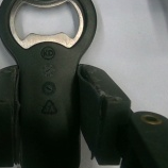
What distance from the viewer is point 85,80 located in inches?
3.46

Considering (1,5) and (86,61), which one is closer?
(1,5)

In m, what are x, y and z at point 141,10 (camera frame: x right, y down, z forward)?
(0.027, -0.036, 0.124)

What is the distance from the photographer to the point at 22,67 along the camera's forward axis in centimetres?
8.8

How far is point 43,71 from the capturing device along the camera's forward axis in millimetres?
88

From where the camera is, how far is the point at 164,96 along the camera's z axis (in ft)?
0.391

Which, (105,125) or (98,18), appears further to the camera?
(98,18)

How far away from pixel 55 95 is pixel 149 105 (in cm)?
5.1

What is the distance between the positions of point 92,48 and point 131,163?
2.39 inches

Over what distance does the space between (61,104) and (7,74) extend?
0.024 meters

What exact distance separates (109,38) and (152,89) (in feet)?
0.103

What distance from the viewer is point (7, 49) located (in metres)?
0.091

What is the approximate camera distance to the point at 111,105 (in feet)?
0.242

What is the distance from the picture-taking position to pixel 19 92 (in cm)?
8.5

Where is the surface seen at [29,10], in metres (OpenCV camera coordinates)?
(-0.025, -0.034, 0.103)

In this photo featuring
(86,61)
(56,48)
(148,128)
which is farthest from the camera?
(86,61)

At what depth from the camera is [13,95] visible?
75 millimetres

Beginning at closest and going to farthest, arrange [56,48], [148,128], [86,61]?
[148,128] < [56,48] < [86,61]

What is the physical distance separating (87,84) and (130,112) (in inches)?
0.67

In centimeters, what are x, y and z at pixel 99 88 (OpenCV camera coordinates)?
(0.5, 0.2, 7.9)

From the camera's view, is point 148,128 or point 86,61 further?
point 86,61

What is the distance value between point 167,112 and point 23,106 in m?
0.069

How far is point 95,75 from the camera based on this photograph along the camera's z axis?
90 millimetres
